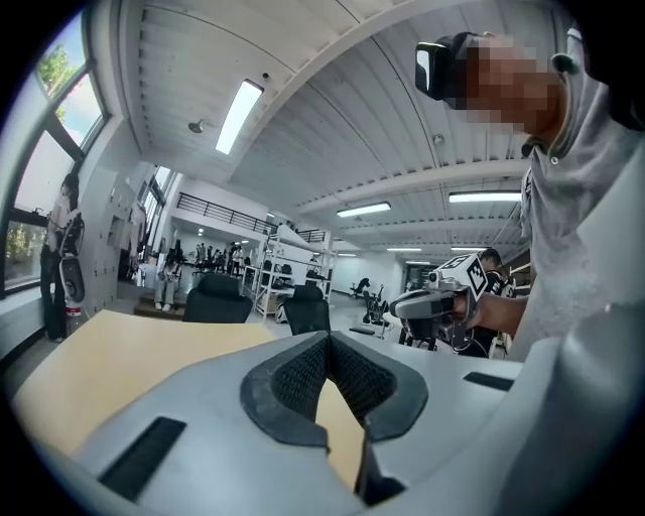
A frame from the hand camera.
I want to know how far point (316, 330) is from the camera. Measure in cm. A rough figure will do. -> 138 centimeters
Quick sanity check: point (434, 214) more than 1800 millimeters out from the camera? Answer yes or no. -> Yes
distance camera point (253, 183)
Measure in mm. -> 3047 millimeters
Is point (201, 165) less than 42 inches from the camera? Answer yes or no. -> No
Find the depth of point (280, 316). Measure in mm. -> 2910 millimeters
